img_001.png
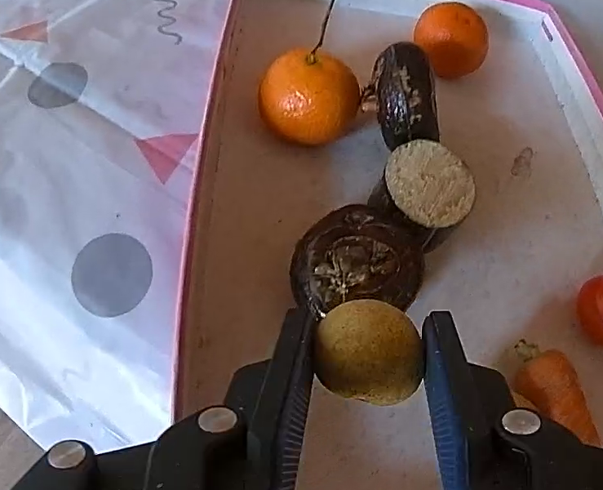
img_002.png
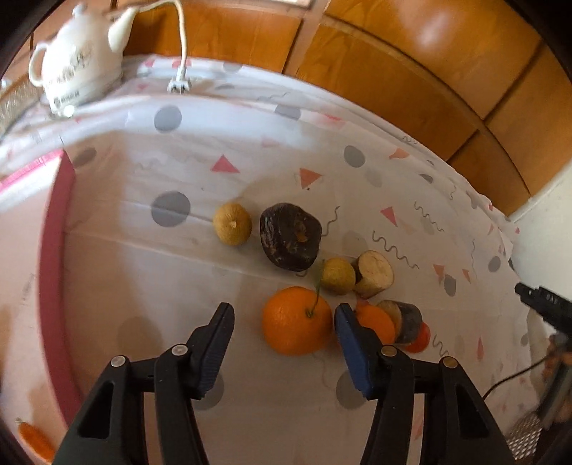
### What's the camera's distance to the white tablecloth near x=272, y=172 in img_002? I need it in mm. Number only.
199

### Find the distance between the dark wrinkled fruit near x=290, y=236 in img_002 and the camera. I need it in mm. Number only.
142

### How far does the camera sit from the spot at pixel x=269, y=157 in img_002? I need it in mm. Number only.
208

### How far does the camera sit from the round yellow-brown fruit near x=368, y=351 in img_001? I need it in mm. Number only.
107

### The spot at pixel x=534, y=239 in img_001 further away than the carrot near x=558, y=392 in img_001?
yes

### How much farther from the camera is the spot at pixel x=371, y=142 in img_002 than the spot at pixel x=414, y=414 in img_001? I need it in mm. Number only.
91

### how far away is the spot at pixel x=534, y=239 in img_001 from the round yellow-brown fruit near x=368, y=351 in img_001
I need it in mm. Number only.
130

